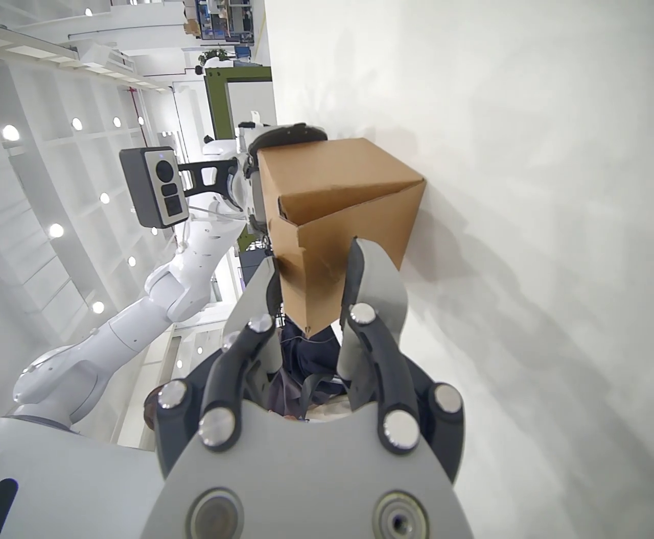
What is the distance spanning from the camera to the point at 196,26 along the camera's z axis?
3.95 m

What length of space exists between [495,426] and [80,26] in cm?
700.1

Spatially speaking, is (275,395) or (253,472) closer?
(253,472)

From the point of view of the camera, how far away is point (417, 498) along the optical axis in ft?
0.15

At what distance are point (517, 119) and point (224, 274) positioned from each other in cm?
655.0

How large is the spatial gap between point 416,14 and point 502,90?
0.239 feet

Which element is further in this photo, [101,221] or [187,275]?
[101,221]

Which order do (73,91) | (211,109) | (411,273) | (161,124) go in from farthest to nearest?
(161,124)
(73,91)
(211,109)
(411,273)

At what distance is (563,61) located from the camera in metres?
0.06

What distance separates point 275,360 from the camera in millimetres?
88

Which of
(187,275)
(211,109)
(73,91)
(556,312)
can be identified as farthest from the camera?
(73,91)

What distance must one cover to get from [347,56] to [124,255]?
650.1 centimetres

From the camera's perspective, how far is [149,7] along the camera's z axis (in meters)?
3.79

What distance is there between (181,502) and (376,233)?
0.12 metres

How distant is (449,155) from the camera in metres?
0.11

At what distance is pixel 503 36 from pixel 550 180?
56 mm

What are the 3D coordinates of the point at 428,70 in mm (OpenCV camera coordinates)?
(55, -94, 115)

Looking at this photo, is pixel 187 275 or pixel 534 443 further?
pixel 187 275

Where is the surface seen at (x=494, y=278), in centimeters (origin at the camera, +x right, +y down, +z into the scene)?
(7.6, 0.9, 10.1)

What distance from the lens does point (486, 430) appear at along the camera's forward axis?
0.381 feet

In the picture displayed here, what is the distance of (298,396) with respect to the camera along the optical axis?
0.79 metres

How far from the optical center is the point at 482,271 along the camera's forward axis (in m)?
0.11

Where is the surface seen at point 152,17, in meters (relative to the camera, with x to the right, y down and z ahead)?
(-2.989, -4.329, 3.884)
